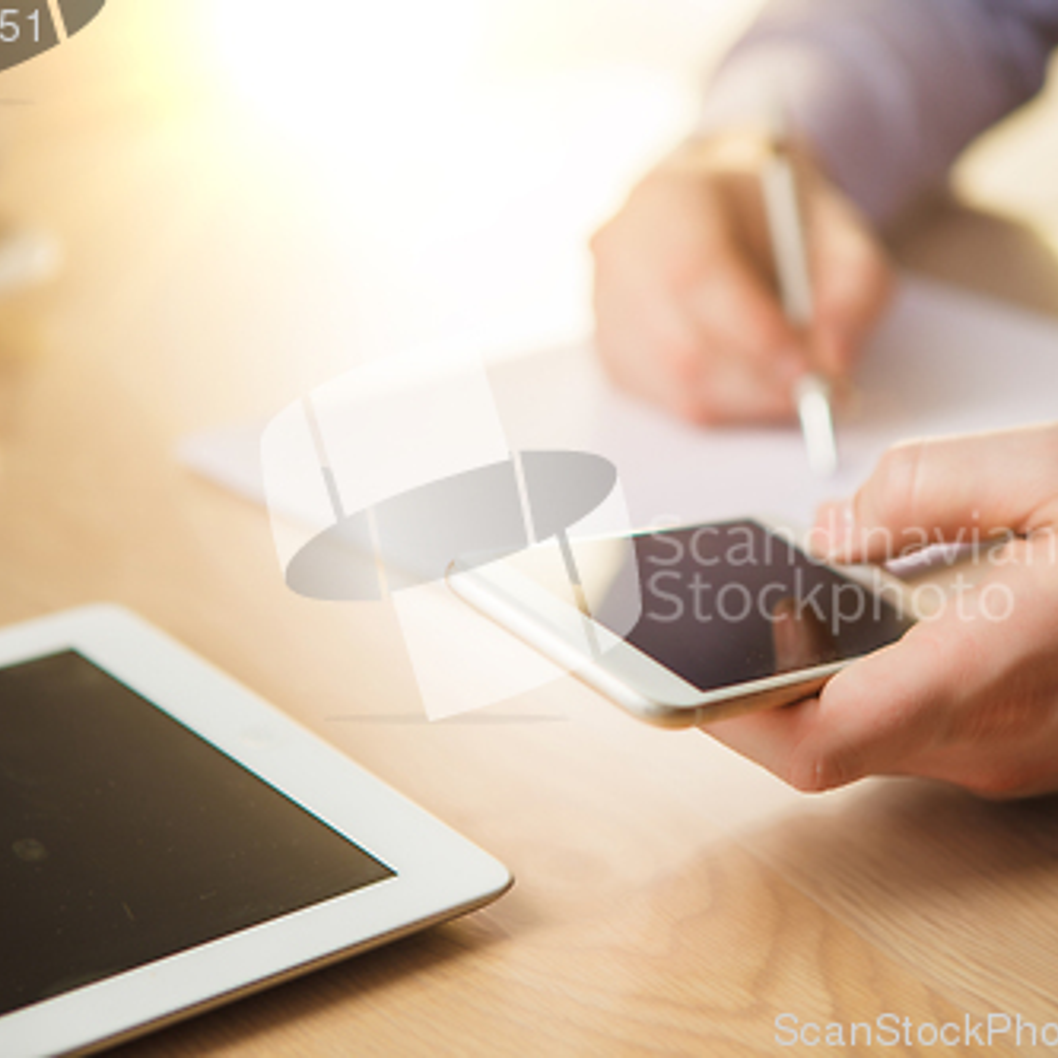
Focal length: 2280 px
<question>is the smartphone nearer to camera compared to the white paper sheet at (760,471)</question>
<answer>yes</answer>
<question>How far does the camera sit from the silver pen, in centimetres?</question>
<answer>It's roughly 79.2cm from the lens.</answer>
<question>Compute the depth of pixel (741,154) in camera coordinates. Report lengths in centimetres.</question>
<answer>84.2cm from the camera.</answer>
<question>Need depth of pixel (929,220) from the camera. Report lengths in centimetres.</question>
<answer>Looks like 95.8cm.</answer>
<question>I'd like the distance from the camera to pixel (144,706). Report lengths in centimetres.</question>
<answer>About 53.5cm from the camera.</answer>
